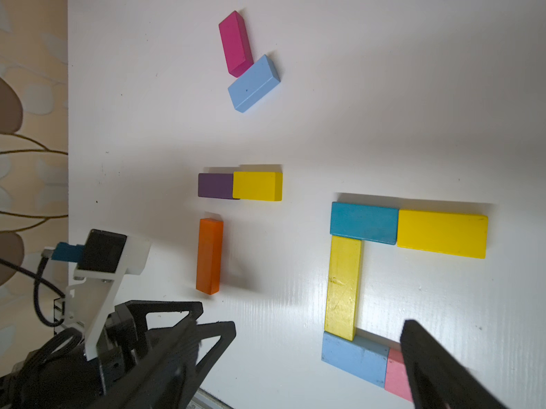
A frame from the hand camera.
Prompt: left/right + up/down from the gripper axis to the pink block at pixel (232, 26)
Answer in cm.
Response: left by 7.7 centimeters / up by 14.1 centimeters

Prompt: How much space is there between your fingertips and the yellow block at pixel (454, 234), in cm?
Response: 14.8 centimeters

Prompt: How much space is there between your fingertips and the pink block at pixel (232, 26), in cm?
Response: 31.1 centimeters

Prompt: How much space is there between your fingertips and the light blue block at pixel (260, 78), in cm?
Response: 24.4 centimeters

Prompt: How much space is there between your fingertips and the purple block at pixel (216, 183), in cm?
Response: 23.0 centimeters

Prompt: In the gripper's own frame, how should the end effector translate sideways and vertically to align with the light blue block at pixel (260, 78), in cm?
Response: left by 4.2 centimeters / up by 9.0 centimeters

